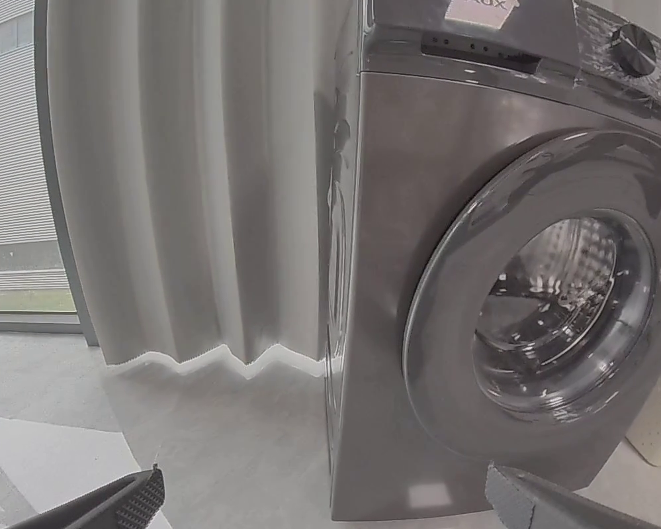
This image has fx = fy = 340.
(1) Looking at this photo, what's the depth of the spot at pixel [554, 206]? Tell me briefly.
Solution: 33.3 centimetres, roughly.
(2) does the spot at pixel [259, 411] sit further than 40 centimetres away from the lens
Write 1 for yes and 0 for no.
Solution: 1
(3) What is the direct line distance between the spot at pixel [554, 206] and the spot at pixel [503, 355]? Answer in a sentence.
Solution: I get 27.5 centimetres.
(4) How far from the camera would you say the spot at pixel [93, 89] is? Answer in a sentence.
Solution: The spot at pixel [93, 89] sits about 68.9 centimetres away.
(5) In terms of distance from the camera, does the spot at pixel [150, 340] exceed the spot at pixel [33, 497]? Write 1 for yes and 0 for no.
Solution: 1
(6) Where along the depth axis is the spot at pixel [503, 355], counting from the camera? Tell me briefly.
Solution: About 50.8 centimetres from the camera.
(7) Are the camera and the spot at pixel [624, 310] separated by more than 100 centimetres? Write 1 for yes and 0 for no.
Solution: 0
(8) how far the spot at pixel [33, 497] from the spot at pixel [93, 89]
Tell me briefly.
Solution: Approximately 96.5 centimetres.
